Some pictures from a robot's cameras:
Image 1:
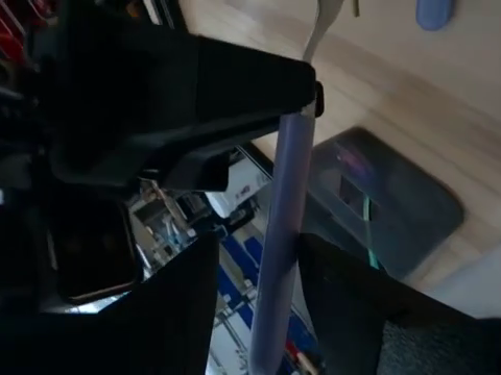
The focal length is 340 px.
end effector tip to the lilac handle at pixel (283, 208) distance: 15 mm
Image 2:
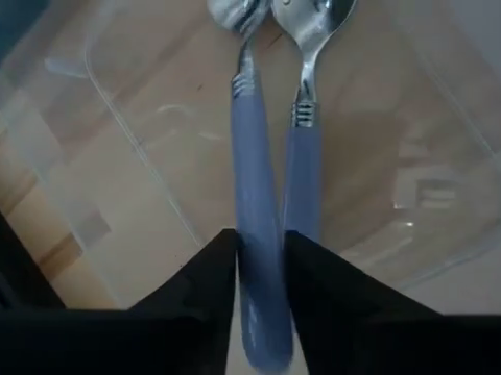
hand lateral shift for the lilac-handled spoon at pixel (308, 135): right: 17 mm
